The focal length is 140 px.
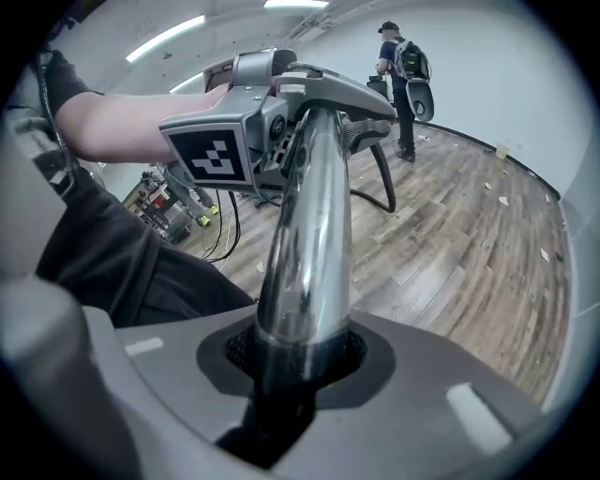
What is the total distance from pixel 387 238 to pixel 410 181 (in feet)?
2.681

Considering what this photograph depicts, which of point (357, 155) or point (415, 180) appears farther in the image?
point (357, 155)

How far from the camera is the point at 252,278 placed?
105.3 cm

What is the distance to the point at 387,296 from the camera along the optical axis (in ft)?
2.292

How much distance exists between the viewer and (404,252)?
0.818m

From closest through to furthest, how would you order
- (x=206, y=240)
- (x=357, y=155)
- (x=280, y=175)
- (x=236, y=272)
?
1. (x=280, y=175)
2. (x=236, y=272)
3. (x=206, y=240)
4. (x=357, y=155)

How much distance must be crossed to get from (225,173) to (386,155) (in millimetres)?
2216

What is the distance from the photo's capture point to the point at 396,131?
2087 mm

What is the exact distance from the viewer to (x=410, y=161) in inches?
54.68

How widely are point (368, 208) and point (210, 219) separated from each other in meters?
2.039

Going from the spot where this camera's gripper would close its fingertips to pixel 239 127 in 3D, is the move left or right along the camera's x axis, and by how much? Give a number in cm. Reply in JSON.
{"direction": "left", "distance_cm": 3.1}

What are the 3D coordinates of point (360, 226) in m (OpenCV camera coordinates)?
(0.479, -0.068, 1.060)

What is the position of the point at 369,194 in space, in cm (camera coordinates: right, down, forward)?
(67.1, -38.7, 124.3)

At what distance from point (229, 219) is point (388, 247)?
5.750 ft

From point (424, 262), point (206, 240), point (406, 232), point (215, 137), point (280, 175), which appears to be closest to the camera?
point (215, 137)

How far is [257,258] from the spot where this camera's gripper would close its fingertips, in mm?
1129

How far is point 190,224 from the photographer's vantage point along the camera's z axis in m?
1.969

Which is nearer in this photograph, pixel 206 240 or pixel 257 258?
pixel 257 258

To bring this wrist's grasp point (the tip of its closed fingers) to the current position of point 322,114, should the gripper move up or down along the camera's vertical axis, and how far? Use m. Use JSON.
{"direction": "up", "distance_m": 0.167}

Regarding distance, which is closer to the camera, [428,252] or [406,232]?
[428,252]

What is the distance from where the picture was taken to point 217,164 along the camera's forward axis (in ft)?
0.326

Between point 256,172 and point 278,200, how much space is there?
5.021 ft

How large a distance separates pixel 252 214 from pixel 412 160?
6.919 ft

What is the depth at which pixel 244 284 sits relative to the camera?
1.041 metres

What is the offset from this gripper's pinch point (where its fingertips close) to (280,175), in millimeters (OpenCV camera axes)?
(-10, -106, 14)

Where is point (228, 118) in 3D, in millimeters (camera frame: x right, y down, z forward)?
(-44, -72, 68)

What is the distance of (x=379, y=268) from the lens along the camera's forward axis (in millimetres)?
816
